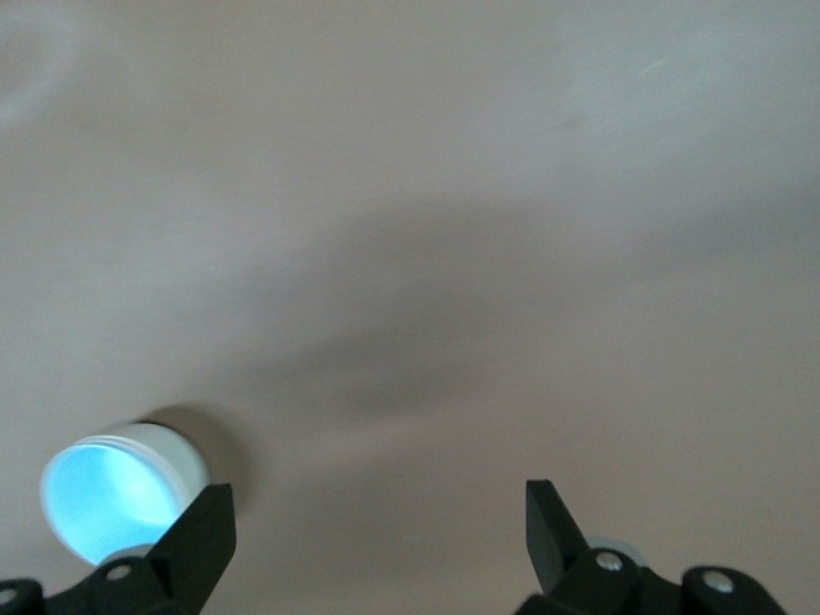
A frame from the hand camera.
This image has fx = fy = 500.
1. Side offset from my fingertips to the spot located at 103,499?
Left 248 mm
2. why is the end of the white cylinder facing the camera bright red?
it isn't red, the end facing the camera is bright light blue.
3. lateral offset of the spot located at 180,452 from the gripper fingers?
Left 179 mm
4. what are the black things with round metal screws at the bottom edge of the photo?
gripper fingers
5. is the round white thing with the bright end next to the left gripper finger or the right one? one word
left
